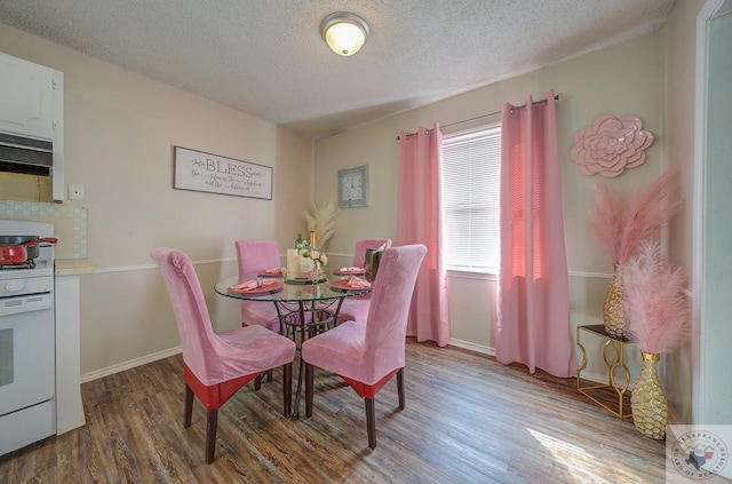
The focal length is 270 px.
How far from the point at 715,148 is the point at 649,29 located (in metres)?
1.16

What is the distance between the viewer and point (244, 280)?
82.8 inches

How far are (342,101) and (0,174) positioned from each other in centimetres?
261

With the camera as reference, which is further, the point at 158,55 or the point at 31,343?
the point at 158,55

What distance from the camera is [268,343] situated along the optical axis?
1.52 meters

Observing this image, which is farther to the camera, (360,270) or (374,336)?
(360,270)

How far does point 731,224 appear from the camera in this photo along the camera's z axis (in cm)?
126

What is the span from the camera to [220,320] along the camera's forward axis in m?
2.89

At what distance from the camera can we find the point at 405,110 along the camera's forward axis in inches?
118

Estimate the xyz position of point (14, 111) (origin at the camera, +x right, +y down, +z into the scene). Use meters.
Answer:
(-2.12, -0.79, 1.60)

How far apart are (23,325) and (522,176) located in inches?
133

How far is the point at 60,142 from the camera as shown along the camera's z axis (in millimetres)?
1760

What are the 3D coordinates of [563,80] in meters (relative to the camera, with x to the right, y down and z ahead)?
(1.59, -1.30, 2.13)

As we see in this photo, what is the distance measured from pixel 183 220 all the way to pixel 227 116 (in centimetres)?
124

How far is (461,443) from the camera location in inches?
57.1

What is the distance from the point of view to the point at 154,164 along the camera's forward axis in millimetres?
2438

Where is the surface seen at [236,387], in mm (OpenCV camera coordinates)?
(-670, 750, 1371)

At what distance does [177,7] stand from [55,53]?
1163mm

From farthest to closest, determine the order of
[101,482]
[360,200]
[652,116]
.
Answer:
[360,200]
[652,116]
[101,482]

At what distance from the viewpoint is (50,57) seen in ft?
6.34

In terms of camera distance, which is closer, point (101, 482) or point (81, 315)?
point (101, 482)

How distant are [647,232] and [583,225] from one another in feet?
1.44

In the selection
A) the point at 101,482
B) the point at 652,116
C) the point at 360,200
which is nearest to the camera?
the point at 101,482
